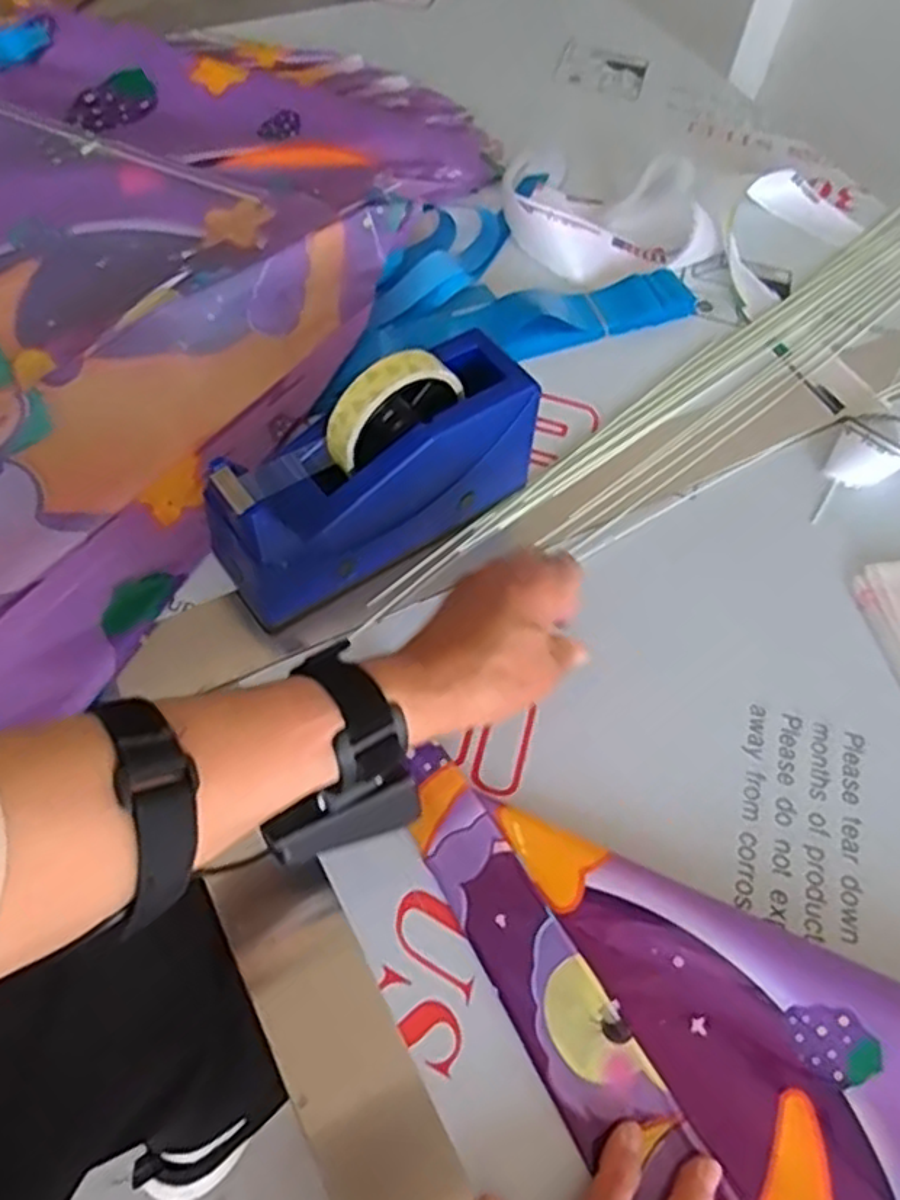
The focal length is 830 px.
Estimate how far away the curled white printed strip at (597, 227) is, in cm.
72.1
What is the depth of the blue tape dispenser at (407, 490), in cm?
50.4
